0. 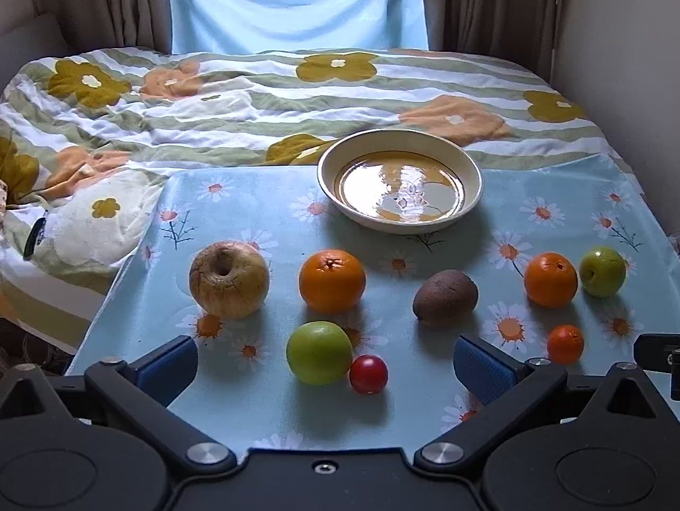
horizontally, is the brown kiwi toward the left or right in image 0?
right
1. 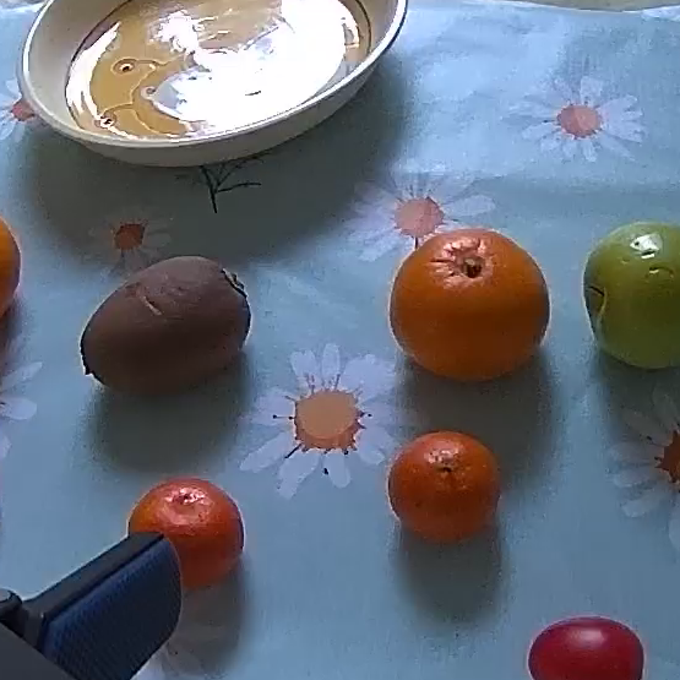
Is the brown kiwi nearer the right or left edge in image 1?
left
